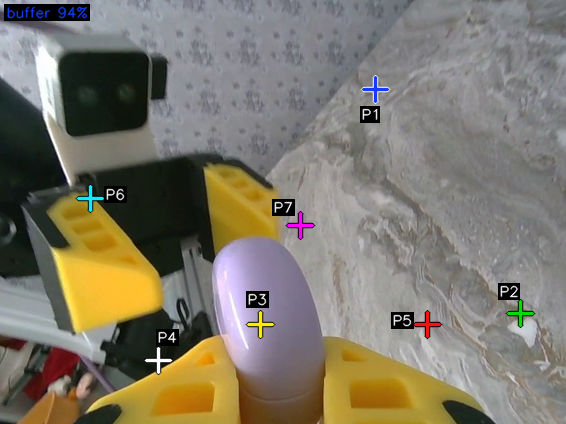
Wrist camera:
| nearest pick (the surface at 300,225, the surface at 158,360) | surface at 158,360 |
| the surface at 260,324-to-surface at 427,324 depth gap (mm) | 271 |
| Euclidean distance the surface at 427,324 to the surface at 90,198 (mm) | 302 |
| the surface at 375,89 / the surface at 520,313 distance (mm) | 433 |
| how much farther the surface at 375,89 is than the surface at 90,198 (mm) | 460 |
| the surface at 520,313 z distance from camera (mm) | 294 |
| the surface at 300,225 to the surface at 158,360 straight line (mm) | 269 |
